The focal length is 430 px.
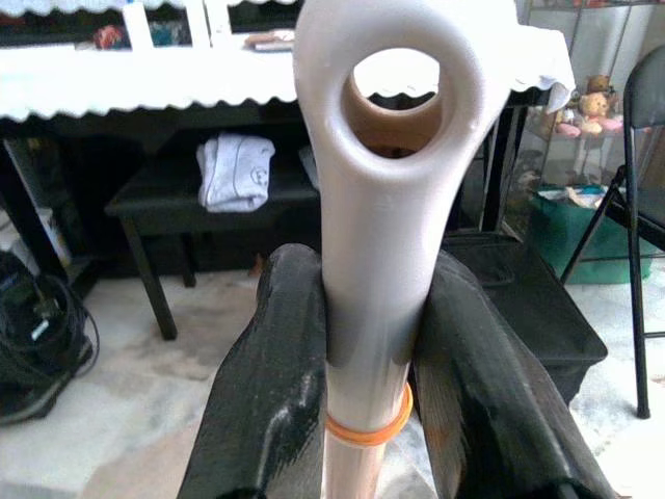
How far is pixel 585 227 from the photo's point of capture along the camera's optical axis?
4.191ft

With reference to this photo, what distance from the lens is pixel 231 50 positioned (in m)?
0.932

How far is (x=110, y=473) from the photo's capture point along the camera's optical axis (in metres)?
0.888

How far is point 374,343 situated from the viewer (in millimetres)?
81

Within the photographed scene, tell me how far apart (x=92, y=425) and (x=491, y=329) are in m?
1.173

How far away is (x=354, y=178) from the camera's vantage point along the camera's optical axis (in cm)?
6.2

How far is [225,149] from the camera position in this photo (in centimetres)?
100.1

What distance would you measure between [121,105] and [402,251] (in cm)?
104.7

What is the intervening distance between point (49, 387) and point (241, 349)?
3.900 feet

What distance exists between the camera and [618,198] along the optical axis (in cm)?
100.1

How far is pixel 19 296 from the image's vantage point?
0.939 m

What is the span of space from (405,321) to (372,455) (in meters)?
0.059

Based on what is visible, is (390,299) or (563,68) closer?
(390,299)

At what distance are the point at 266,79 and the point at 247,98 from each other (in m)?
0.060

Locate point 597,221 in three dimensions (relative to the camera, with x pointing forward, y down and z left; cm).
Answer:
(107.8, -6.7, -67.3)

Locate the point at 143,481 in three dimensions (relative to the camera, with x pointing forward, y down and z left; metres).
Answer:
(0.872, 0.496, 0.413)

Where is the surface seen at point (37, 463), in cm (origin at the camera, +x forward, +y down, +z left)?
(91.3, 47.8, 66.8)

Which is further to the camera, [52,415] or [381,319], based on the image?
[52,415]

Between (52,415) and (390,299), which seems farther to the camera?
(52,415)

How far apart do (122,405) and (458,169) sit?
1184 millimetres

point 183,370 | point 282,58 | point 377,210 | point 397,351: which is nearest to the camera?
point 377,210

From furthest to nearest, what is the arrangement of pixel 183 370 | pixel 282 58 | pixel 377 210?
1. pixel 183 370
2. pixel 282 58
3. pixel 377 210

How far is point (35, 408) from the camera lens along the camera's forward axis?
0.965m
